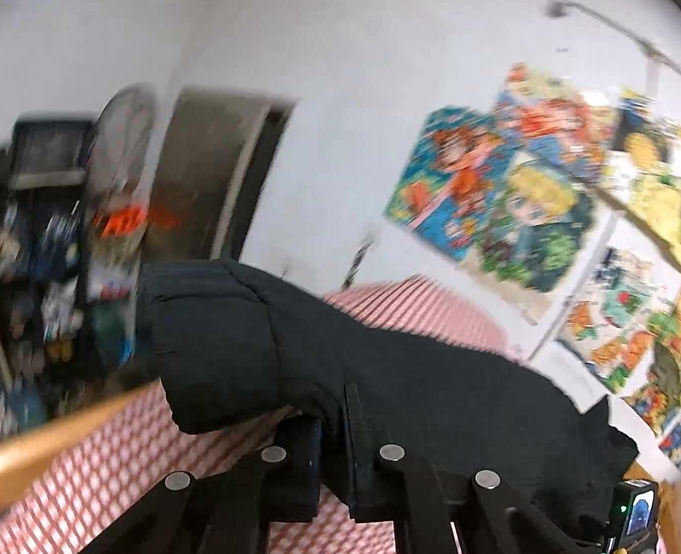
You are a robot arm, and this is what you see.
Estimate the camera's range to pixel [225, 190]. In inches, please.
Looks like 43.8 in.
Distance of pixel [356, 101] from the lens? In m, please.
I'd say 0.857 m.
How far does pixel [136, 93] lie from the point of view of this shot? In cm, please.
Pixel [136, 93] sits about 122.6 cm away.
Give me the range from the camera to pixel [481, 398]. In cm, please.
Its depth is about 21.1 cm.
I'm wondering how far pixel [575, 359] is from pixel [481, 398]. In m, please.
Around 0.609 m, point to point.
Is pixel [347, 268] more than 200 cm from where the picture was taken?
No
